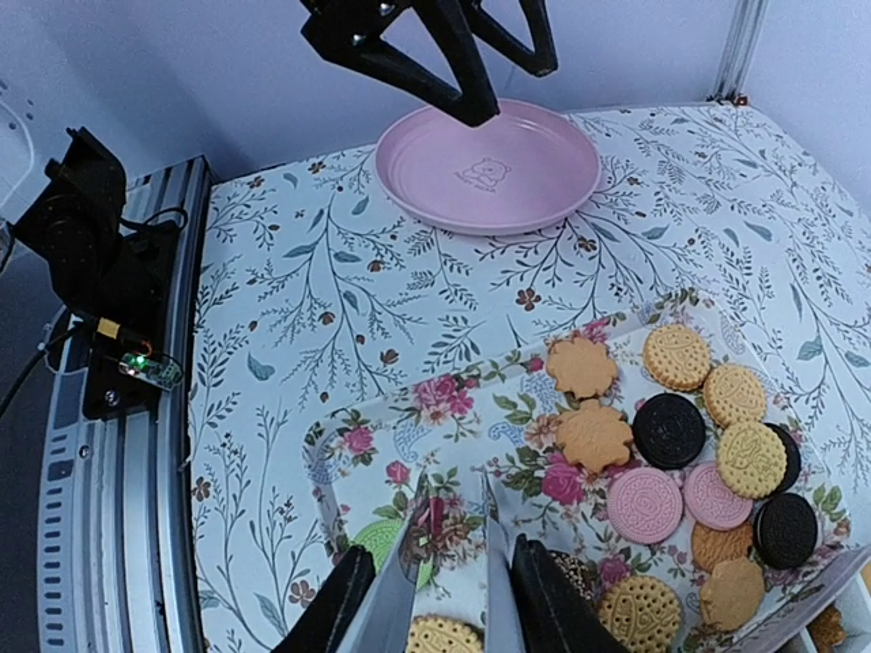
> Relative to my fingertips, how far to the side is the floral tray @ (452, 427) (cm)?
0.8 cm to the right or so.
> Measured only along the gripper's pointing direction, how far away from the fingertips is the floral tray @ (452, 427) (cm)?
About 15.5 cm, forward only.
> To get my fingers lined up with the tan flower-shaped cookie @ (581, 367), which way and how far do I move sideways (cm)?
It comes to 8.6 cm to the right.
> The tan flower-shaped cookie @ (581, 367): still ahead of the fingertips after they advance 40 cm in the direction they face? True or false?
false
